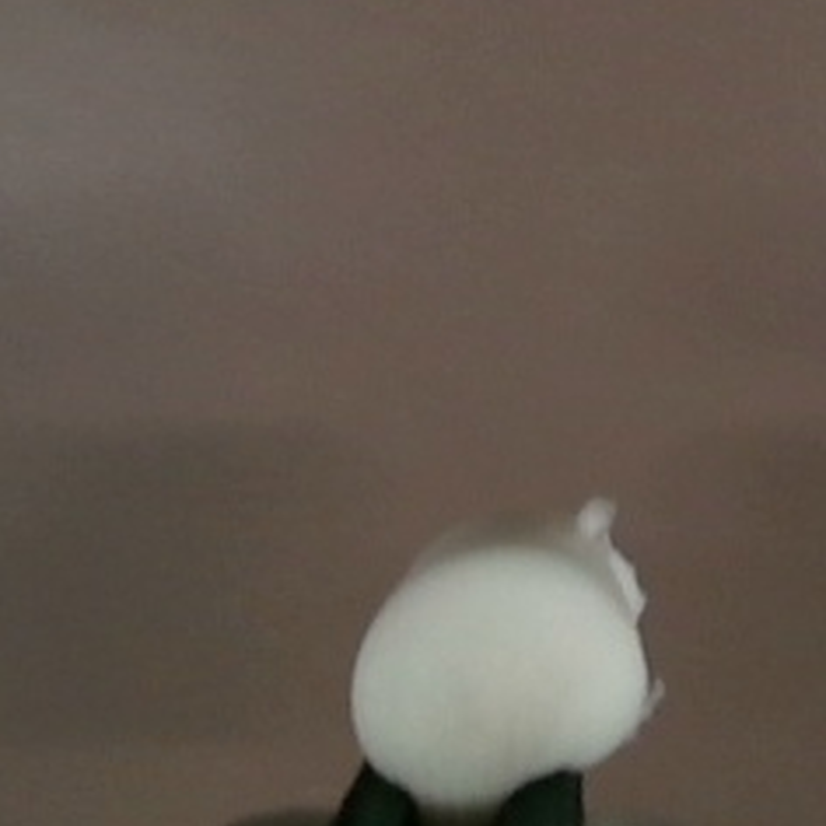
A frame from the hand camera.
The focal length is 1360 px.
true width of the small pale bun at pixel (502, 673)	0.03 m.
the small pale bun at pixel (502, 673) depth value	0.14 m.
